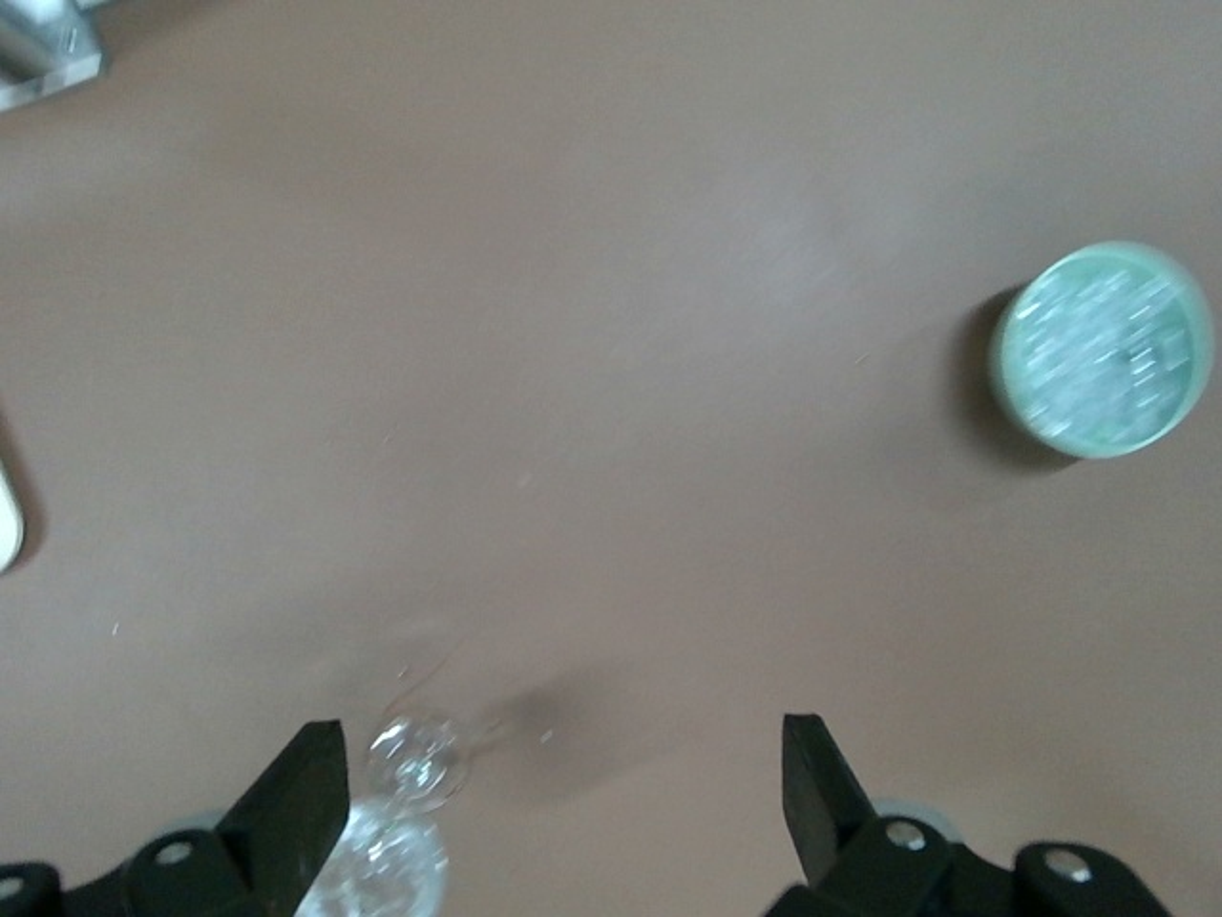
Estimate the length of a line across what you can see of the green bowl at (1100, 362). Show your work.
Actual size ≈ 13.2 cm
Opposite edges: (1042, 273), (1168, 431)
Apparent size = √((1168 − 1042)² + (431 − 273)²) = 202 px
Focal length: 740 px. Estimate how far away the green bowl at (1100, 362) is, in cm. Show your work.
Depth = focal length × actual size / apparent size = 740 × 13.2 / 202 = 48.4 cm
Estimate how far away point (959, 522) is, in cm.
52.7
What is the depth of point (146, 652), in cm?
49.6
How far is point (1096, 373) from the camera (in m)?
0.487
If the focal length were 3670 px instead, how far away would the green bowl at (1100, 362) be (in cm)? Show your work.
Depth = focal length × actual size / apparent size = 3670 × 13.2 / 202 = 239.8 cm
